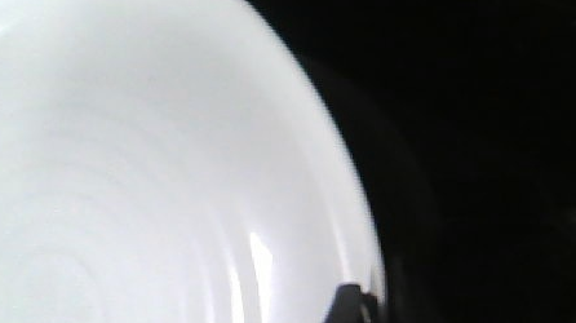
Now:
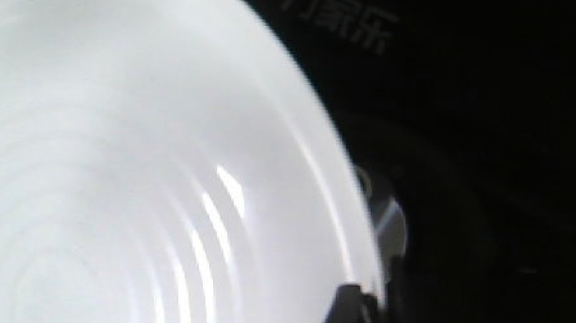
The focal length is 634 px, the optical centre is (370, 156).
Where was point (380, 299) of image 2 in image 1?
on the gripper
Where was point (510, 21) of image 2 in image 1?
out of view
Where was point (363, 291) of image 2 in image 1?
on the gripper
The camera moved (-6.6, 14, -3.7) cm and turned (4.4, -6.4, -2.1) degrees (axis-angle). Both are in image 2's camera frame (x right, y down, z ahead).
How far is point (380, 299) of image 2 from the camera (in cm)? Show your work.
Match in image 1: it moves with the camera, so can't triangulate
Depth: about 10.4 cm
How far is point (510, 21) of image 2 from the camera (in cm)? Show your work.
Match in image 1: out of view, so can't triangulate
Depth: about 21.3 cm
